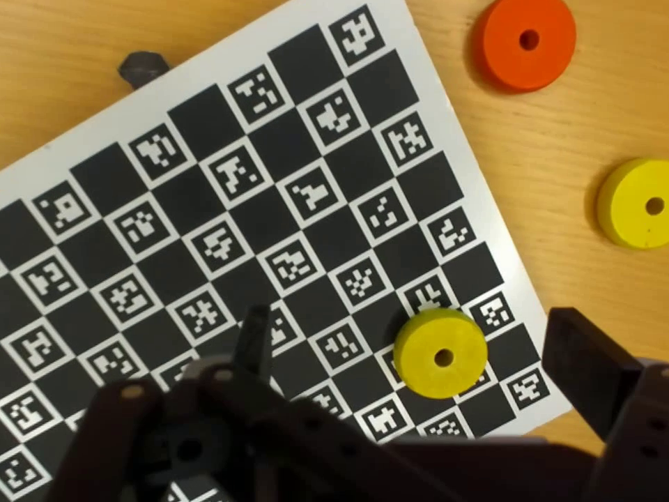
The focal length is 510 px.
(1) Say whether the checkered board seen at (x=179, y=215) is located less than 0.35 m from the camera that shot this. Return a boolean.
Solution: True
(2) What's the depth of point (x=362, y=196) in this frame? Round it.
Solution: 0.19 m
